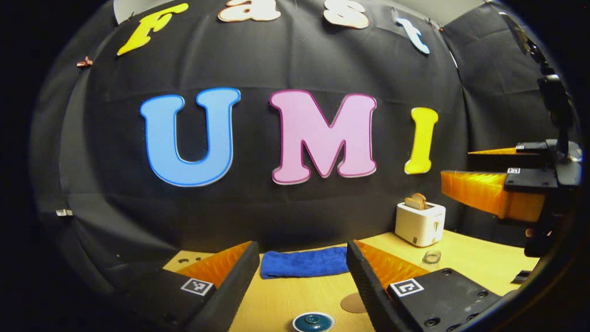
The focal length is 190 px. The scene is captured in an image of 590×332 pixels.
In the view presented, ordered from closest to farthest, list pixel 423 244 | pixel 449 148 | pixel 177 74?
pixel 177 74 < pixel 423 244 < pixel 449 148

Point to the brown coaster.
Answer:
(354, 303)

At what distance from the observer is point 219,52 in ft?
1.519

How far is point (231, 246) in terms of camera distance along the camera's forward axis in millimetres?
613

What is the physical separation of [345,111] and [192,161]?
1.630ft

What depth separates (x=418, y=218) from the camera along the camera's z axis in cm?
53.9

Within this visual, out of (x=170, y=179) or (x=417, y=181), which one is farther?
(x=417, y=181)

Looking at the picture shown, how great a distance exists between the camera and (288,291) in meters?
0.428

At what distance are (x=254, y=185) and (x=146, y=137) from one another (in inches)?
15.31

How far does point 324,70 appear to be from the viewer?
532mm

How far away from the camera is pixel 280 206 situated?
589 millimetres

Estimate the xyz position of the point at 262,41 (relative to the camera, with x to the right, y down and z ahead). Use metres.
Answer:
(-0.115, -0.468, 0.486)

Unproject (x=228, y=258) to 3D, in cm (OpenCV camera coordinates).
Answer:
(-4.7, 7.4, 11.1)

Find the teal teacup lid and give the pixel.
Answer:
[313,323]

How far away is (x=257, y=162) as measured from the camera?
1.786 feet

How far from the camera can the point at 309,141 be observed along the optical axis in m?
0.558

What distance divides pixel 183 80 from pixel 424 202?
978mm

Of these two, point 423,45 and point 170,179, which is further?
point 423,45

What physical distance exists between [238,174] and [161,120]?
0.307 m
